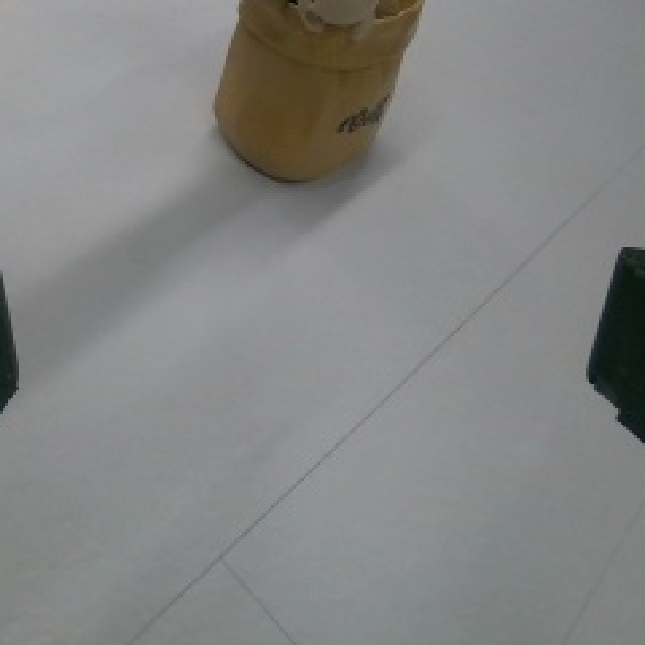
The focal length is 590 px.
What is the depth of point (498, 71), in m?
0.364
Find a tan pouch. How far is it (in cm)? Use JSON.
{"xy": [313, 84], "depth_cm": 23.4}
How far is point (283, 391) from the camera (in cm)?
21.6
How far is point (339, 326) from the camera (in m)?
0.237
